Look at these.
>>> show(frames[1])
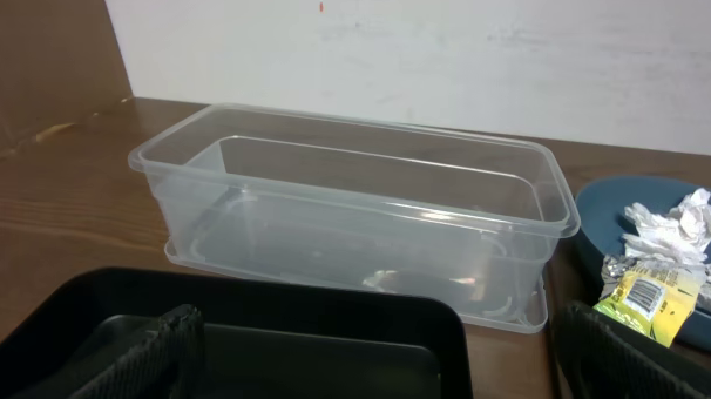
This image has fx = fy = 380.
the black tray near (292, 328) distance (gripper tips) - 20 cm
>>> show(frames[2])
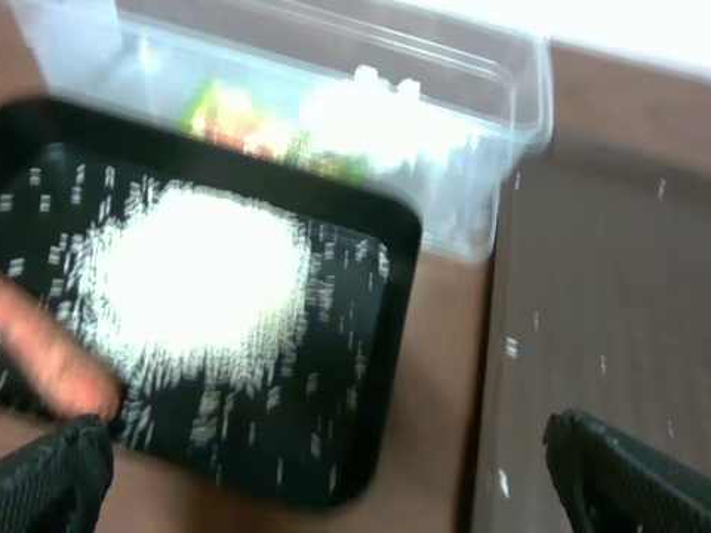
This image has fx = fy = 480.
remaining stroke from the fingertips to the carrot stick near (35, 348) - 11 cm
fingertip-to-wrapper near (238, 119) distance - 24 cm
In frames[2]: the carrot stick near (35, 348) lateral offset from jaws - Left: 14 cm
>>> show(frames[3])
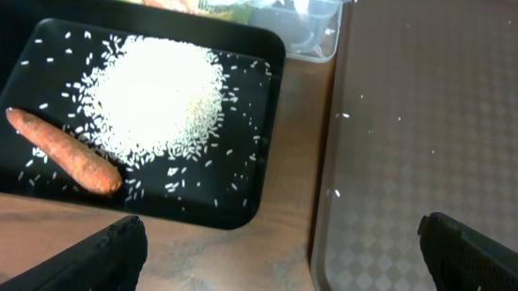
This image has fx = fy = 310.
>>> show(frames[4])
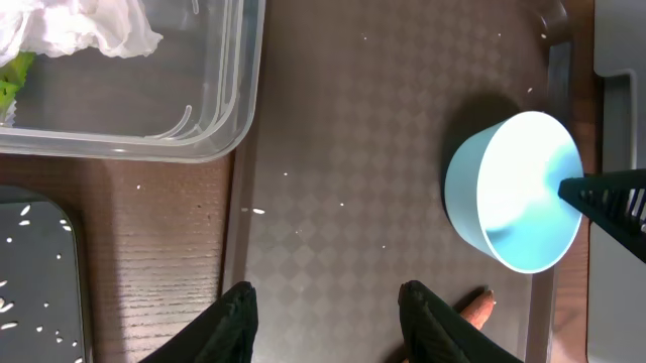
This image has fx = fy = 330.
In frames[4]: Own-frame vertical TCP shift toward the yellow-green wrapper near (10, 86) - Up
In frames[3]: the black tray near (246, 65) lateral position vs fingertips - Left: 4 cm
